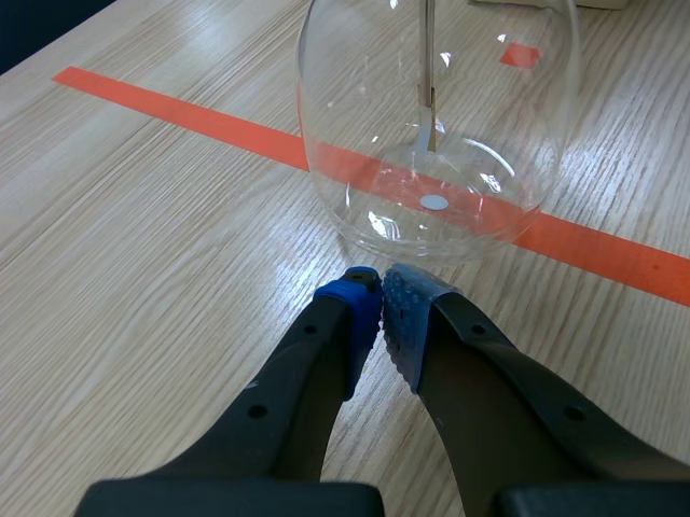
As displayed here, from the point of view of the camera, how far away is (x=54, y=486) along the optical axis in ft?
0.48

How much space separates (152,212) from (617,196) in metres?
0.22

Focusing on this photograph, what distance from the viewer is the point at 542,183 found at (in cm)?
18.1

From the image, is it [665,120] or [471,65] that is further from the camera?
[471,65]

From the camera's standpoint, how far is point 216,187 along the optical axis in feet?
0.72

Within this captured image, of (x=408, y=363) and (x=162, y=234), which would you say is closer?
(x=408, y=363)

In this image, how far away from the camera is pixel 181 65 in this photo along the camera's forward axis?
306 mm

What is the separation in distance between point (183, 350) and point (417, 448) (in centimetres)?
9.8

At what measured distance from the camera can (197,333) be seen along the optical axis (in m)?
0.17

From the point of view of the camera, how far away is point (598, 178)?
17.8 cm

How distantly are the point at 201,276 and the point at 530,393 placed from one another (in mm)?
154

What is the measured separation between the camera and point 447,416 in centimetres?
9.7

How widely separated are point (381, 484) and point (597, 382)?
7.5 cm

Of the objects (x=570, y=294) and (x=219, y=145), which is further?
(x=219, y=145)

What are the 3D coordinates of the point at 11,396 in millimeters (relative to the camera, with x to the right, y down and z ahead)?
(-138, 53, 171)

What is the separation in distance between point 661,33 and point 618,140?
89 mm

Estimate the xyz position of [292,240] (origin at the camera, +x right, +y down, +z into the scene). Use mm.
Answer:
(-25, -12, 190)

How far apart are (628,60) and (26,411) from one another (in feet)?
1.06

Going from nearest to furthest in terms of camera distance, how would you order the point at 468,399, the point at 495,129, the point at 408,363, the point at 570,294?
1. the point at 468,399
2. the point at 408,363
3. the point at 570,294
4. the point at 495,129

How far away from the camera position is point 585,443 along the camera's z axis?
6.0cm

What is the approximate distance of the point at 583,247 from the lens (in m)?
0.16

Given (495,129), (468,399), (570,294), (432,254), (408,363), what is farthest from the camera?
(495,129)

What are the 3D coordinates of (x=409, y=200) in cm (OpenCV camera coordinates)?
(2.7, -3.0, 19.0)
